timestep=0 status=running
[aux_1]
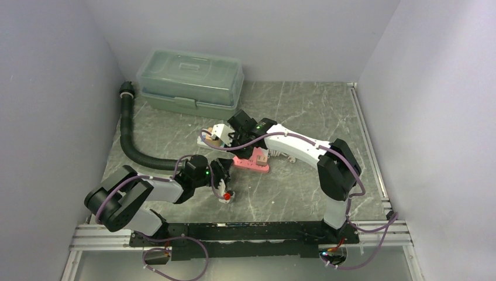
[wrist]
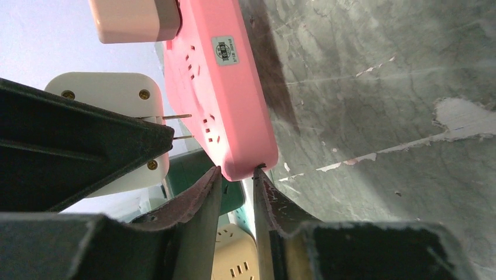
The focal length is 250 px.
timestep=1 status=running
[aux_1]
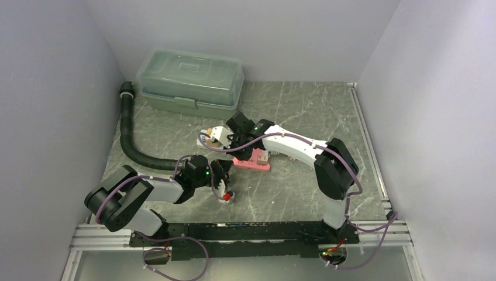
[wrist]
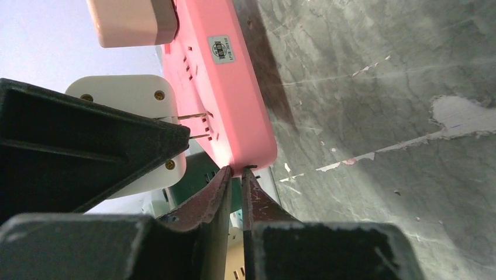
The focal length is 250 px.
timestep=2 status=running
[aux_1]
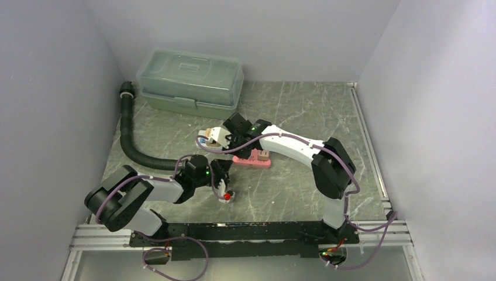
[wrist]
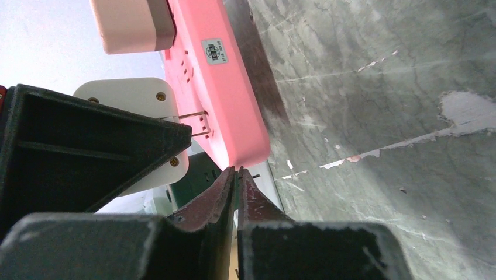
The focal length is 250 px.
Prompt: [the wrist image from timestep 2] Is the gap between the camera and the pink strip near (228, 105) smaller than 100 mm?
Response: nope

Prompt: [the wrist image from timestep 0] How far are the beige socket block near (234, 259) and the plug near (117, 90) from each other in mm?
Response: approx. 169 mm

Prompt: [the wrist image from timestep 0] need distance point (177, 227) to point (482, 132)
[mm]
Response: approx. 97 mm

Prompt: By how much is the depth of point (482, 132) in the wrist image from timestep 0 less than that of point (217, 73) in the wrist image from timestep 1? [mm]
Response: 64 mm

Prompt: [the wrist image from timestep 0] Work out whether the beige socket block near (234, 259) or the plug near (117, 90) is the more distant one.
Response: the beige socket block

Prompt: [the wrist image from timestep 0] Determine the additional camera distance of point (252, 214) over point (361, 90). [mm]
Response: approx. 103 mm

